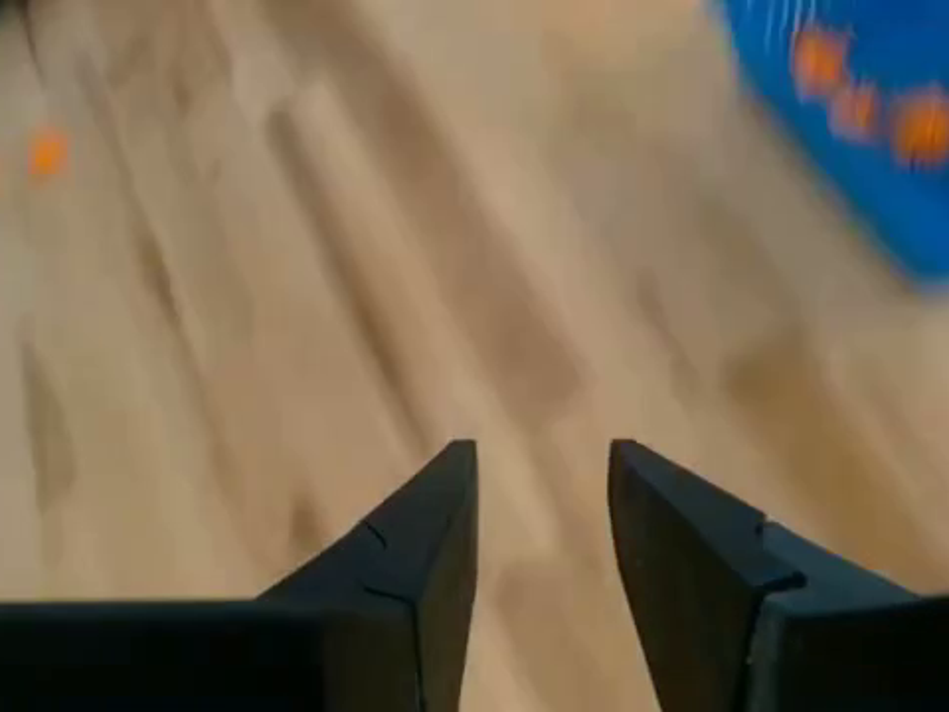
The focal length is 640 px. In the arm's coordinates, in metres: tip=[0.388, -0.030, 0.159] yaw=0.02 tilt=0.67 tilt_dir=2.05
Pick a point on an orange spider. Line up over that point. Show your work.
Orange spider: pixel (819, 48)
Spot straight below the gripper: (652, 490)
Offset right in the image ≈ 0.080 m
Offset up in the image ≈ 0.180 m
Image right, in the arm's axes = (cos(yaw), sin(yaw)) = (cos(0.02), sin(0.02)) = (1.000, 0.020)
Image up, in the arm's axes = (-sin(yaw), cos(yaw)) = (-0.020, 1.000)
Move = offset right * image right + offset up * image up = 0.080 * (1.000, 0.020) + 0.180 * (-0.020, 1.000) = (0.076, 0.182) m
New position = tip + move = (0.388, -0.030) + (0.076, 0.182) = (0.464, 0.152) m
Length of the move = sqrt(0.076^2 + 0.182^2) = 0.197 m
Lined up before moving (within 0.02 m)? 0.197 >= 0.02, so no
